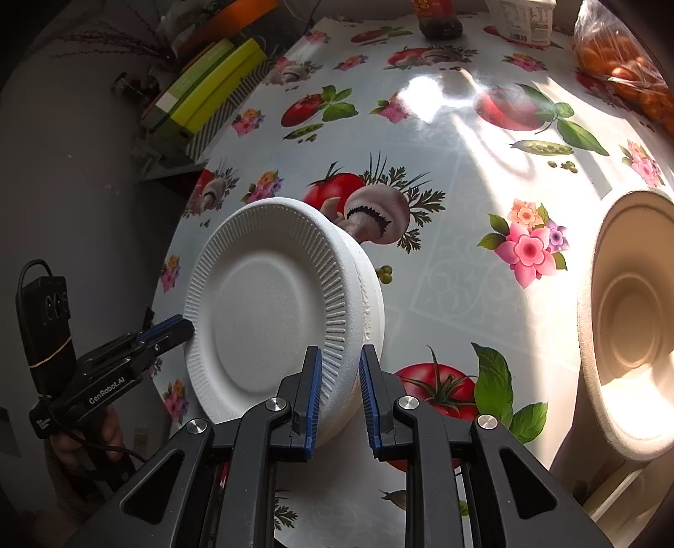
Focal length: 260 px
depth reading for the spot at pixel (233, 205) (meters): 0.28
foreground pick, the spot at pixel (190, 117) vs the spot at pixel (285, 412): spot at pixel (285, 412)
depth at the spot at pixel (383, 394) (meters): 0.08
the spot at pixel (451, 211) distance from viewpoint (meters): 0.15
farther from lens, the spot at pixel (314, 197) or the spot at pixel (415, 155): spot at pixel (314, 197)
